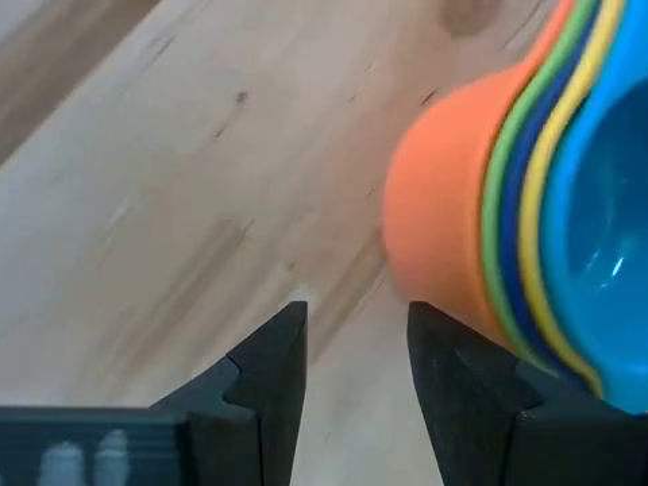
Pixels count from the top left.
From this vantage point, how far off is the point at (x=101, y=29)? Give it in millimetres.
109 mm

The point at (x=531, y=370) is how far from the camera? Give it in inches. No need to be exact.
3 in

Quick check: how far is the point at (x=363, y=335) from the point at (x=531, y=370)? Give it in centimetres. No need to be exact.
8 cm

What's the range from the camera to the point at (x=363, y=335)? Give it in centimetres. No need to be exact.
14 cm

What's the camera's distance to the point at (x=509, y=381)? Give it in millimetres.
66 mm

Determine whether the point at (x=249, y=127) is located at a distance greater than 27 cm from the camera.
Nope

